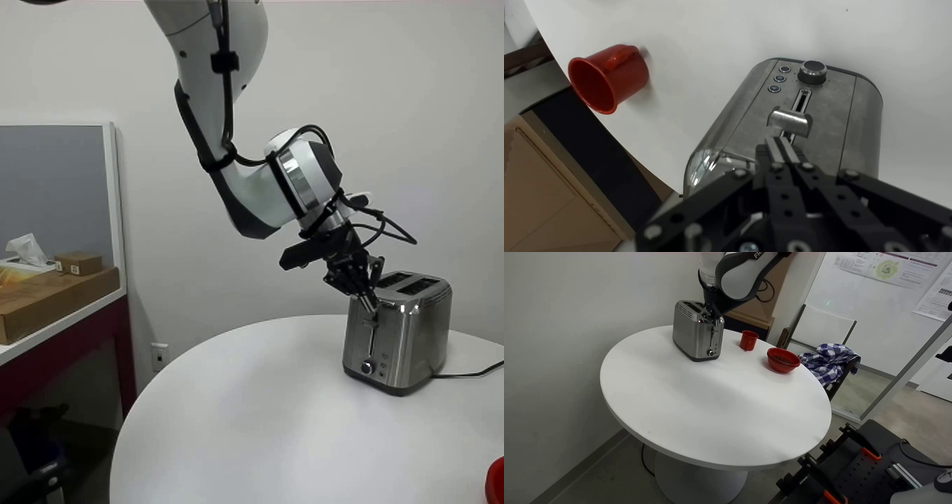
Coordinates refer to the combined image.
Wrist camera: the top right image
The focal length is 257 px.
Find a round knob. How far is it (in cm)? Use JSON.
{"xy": [812, 72], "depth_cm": 24.8}
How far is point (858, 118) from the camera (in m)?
0.218
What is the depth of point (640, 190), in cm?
99.6
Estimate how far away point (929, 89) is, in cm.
25.8
